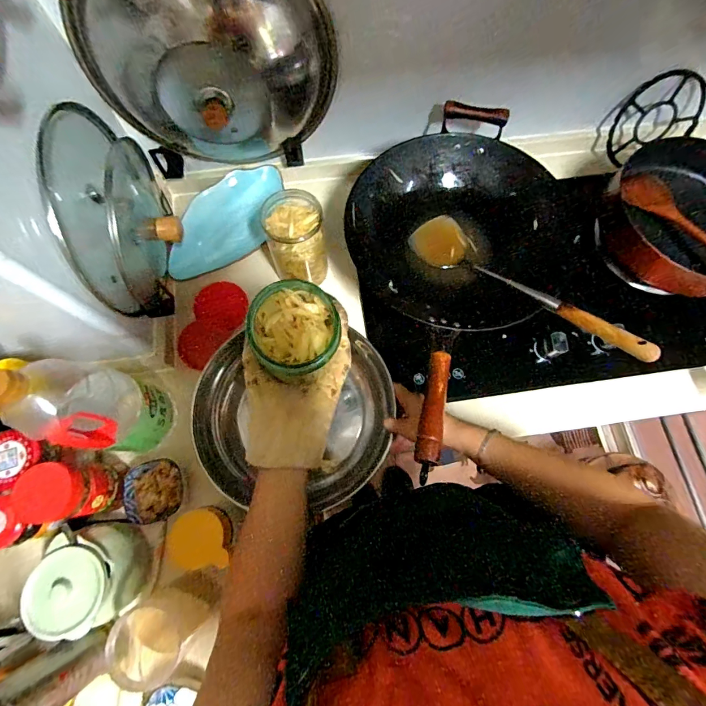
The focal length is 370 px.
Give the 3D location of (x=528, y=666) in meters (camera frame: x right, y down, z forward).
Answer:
(0.103, 0.185, 0.220)

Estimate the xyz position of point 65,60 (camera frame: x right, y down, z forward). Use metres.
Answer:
(-0.392, -0.398, 0.508)

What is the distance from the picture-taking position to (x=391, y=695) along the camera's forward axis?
222mm

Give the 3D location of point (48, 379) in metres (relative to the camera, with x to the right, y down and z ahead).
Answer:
(-0.344, 0.030, 0.422)

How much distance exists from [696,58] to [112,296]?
1224 mm

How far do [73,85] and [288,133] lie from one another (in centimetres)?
31.7

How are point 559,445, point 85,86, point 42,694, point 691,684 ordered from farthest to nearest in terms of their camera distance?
point 559,445 > point 85,86 > point 42,694 > point 691,684

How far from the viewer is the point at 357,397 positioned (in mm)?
650

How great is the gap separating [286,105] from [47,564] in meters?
0.763

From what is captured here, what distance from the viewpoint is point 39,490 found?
19.26 inches

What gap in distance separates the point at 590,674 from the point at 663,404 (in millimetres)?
696

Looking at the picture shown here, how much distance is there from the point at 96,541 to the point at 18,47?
60.5 cm

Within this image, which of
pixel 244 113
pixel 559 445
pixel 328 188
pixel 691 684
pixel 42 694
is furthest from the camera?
pixel 559 445

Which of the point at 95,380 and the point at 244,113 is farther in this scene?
the point at 244,113

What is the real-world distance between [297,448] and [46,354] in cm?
43.7

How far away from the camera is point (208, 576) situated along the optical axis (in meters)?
0.493

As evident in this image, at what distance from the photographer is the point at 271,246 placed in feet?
2.026

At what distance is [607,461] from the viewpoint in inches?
43.56

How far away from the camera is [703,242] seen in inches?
24.27

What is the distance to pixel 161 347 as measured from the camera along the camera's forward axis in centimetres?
64.3

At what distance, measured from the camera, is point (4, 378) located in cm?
37.8

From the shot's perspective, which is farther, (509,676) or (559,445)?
(559,445)

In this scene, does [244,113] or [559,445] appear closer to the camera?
[244,113]
